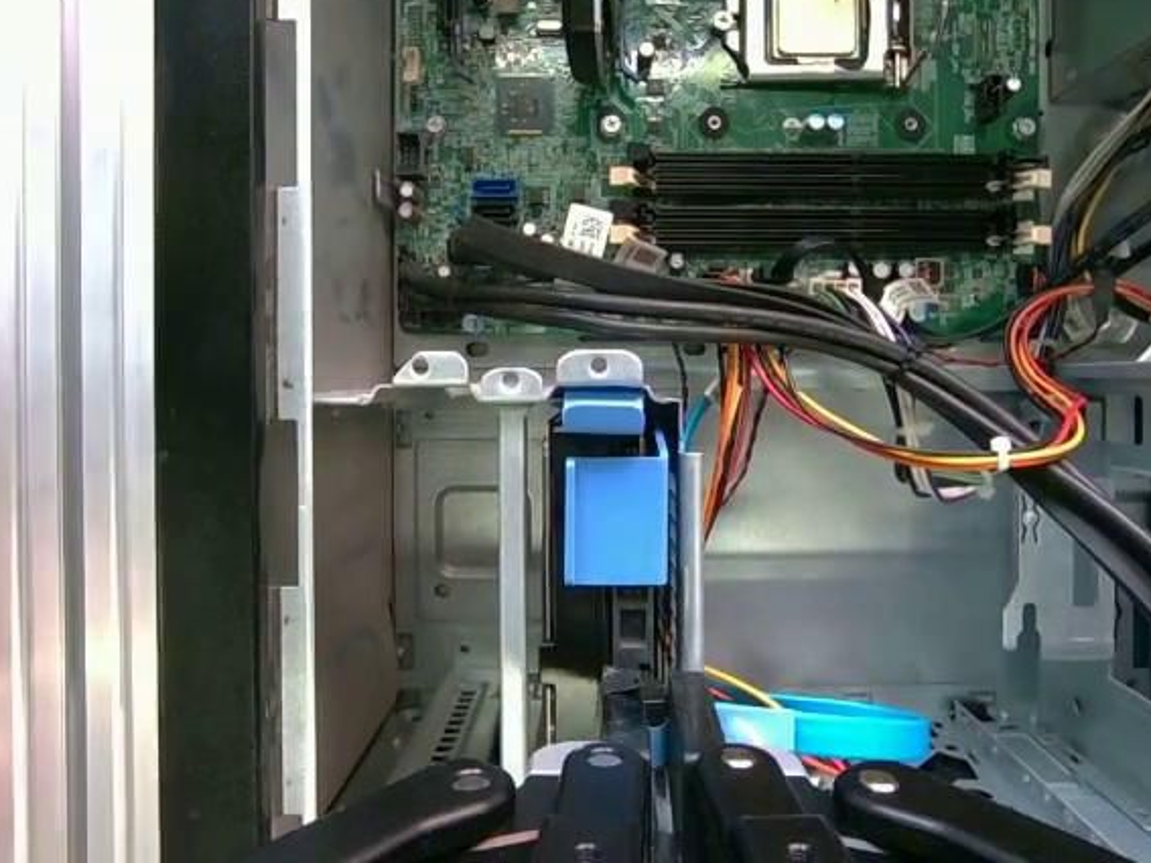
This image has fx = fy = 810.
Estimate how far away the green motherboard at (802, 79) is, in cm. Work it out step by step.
Real span ≈ 24.4 cm
Endpoints: (396, 79), (1038, 79)
Span in the image = 1038 − 396 = 642 px
Distance from the camera = focal length × real span / span in the image = 810 × 24.4 / 642 = 30.8 cm
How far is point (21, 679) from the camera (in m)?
0.321
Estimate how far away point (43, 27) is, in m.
0.317
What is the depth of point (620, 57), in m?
0.297
